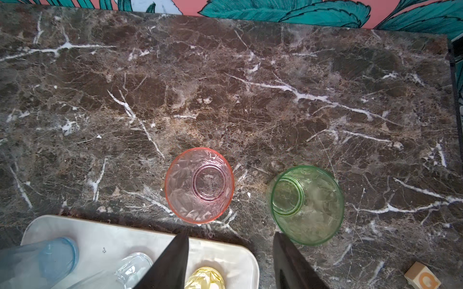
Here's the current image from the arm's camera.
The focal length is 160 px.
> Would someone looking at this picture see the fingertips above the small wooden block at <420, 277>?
Yes.
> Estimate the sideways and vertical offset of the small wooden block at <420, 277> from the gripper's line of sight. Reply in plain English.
Relative to where the gripper currently aims, the small wooden block at <420, 277> lies 285 millimetres right and 179 millimetres down.
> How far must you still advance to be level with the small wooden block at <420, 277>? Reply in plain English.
To be level with the small wooden block at <420, 277>, the gripper must still advance 70 millimetres.
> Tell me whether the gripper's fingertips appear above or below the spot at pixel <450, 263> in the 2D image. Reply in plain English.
In the 2D image, the gripper's fingertips are above the spot at pixel <450, 263>.
